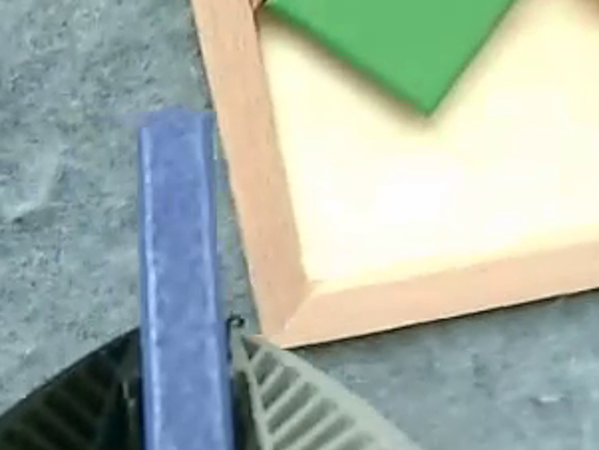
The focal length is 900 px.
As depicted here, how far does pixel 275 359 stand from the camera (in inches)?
4.85

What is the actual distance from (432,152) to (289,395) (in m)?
0.069

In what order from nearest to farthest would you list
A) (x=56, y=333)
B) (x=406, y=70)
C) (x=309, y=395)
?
(x=309, y=395), (x=406, y=70), (x=56, y=333)

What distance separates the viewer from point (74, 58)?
0.162 m

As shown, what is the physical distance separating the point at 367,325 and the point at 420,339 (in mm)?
17

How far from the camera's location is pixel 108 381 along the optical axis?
115mm

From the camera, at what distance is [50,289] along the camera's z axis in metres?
0.175

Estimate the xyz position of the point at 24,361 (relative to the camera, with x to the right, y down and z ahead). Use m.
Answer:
(-0.056, 0.028, 0.178)

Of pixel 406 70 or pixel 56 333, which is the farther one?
pixel 56 333

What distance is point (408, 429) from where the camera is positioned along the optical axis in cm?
18.7

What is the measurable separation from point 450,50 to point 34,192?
81 mm

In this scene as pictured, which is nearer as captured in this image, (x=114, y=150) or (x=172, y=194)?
(x=172, y=194)

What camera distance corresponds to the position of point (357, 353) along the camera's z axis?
18.2 cm

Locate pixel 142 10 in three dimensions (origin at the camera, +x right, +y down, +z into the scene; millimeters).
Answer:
(-28, -39, 161)

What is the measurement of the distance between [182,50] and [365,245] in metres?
0.050

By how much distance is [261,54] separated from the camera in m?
0.161

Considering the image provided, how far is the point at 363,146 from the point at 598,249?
0.046 metres

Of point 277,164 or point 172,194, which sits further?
point 277,164

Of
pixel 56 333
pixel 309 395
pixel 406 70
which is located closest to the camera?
pixel 309 395

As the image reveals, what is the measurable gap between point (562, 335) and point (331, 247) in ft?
0.162

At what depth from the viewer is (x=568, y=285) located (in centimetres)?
17.0

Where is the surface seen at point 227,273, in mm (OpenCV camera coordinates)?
(-14, 10, 177)

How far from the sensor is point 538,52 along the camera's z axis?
0.535 feet
